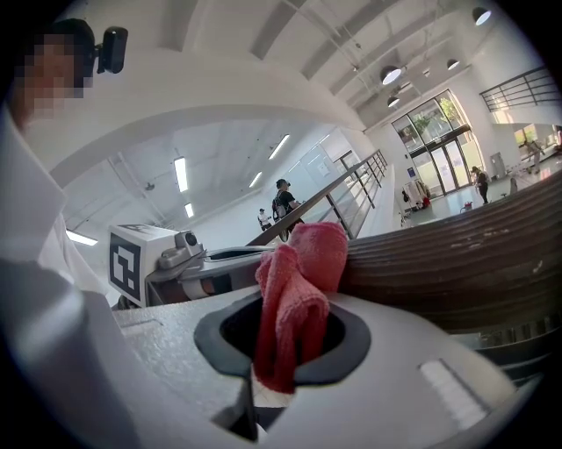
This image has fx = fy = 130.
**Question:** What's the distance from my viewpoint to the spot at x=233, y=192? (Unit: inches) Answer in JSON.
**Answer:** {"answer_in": 230.1}

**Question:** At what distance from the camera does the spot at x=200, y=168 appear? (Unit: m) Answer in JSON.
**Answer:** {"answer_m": 3.580}

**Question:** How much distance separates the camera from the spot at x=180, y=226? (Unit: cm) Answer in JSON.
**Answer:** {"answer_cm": 443.6}

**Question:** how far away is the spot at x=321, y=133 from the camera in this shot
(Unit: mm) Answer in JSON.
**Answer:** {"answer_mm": 3957}

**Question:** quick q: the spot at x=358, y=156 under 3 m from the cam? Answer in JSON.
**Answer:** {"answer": false}

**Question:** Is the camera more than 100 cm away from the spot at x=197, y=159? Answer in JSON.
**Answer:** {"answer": true}

